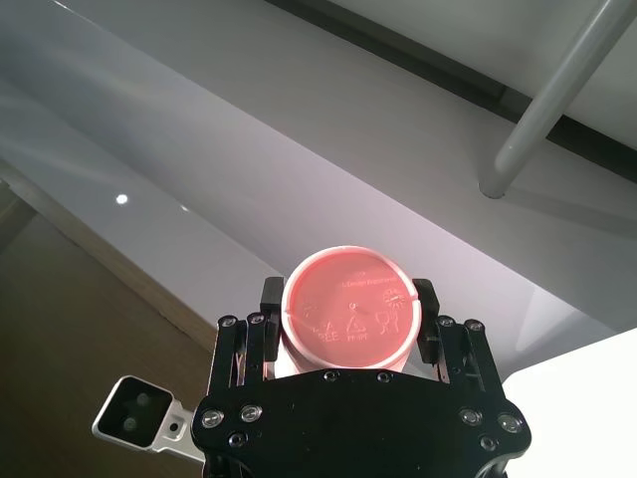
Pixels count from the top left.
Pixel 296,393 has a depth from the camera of 109 mm.
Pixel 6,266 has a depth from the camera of 1151 mm.
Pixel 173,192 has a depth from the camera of 1263 mm.
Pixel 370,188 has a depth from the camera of 691 mm.
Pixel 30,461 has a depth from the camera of 890 mm.
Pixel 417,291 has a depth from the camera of 162 mm.
